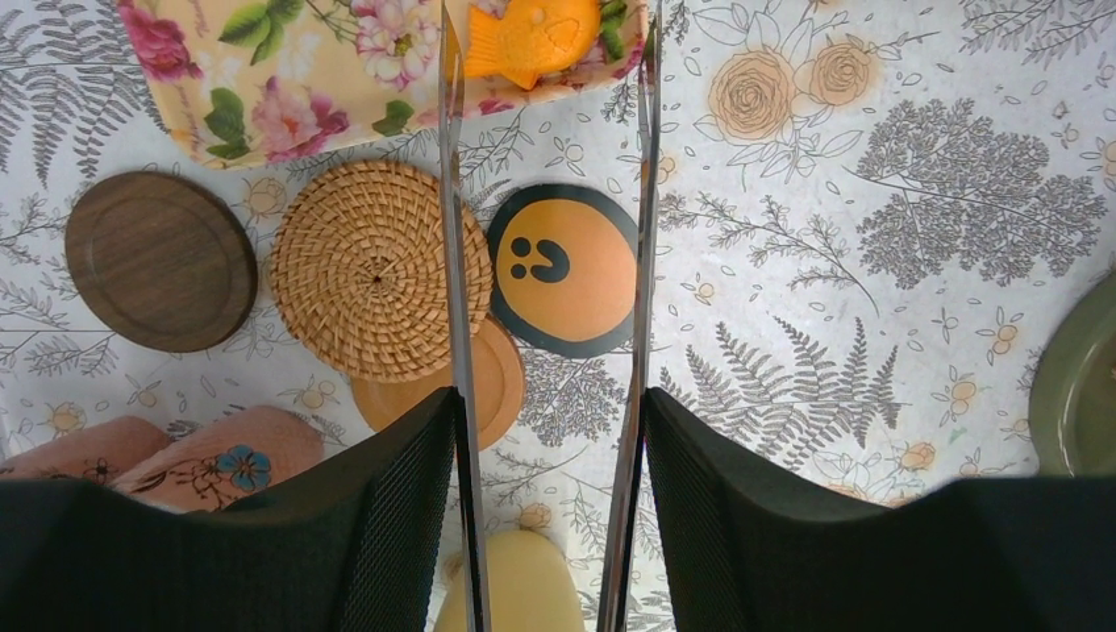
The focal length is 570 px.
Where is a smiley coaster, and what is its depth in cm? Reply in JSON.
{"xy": [563, 270], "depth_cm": 28.1}
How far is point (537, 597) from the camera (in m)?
0.284
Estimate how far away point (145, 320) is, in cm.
28.0
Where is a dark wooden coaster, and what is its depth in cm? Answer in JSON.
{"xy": [161, 261], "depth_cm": 27.2}
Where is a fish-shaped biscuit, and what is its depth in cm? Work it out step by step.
Position in the image: (533, 33)
Endpoints: (467, 45), (591, 45)
Size in pixels = 591 - 467 = 124 px
Actual size ≈ 5.3 cm
Depth = focal length · actual size / size in pixels = 570 · 5.3 / 124 = 24.4 cm
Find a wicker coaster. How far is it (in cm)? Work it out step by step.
Position in the image: (375, 270)
Endpoints: (351, 162), (364, 378)
Size in pixels = √((364 - 351)² + (378 - 162)²) = 216 px
Actual size ≈ 10.4 cm
Depth = focal length · actual size / size in pixels = 570 · 10.4 / 216 = 27.4 cm
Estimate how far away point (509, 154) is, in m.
0.265
